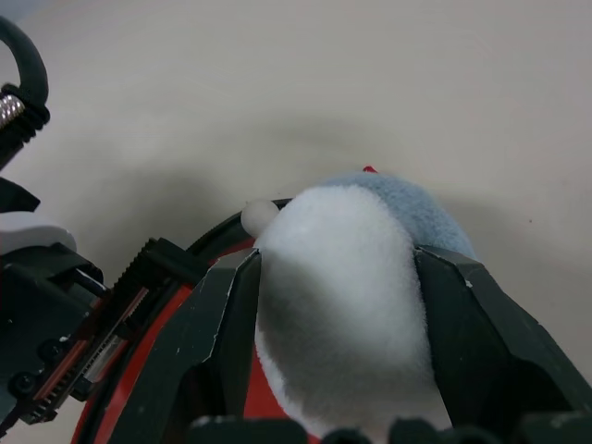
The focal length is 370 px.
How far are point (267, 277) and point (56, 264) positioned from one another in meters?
0.069

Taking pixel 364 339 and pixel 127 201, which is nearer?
pixel 364 339

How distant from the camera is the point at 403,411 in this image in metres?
0.082

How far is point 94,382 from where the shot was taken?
0.126 metres

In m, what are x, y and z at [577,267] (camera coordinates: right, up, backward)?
(0.099, -0.016, -0.125)

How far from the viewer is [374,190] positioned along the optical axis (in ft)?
0.324

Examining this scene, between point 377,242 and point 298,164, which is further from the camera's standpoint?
point 298,164

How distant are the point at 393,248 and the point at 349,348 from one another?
0.026 m

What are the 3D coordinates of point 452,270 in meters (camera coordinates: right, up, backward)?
(0.033, -0.010, -0.075)

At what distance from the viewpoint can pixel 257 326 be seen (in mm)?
95

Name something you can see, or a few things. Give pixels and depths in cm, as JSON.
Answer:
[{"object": "white fluffy pompom", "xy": [342, 315], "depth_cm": 8.7}]

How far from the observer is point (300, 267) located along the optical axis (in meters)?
0.092

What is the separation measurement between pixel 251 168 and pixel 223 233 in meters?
0.048

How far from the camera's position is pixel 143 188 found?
24.0 cm

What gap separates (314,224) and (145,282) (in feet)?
0.238

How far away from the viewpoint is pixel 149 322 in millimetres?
151

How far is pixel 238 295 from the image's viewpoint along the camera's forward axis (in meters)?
0.072

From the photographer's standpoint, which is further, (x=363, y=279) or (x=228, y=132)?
(x=228, y=132)
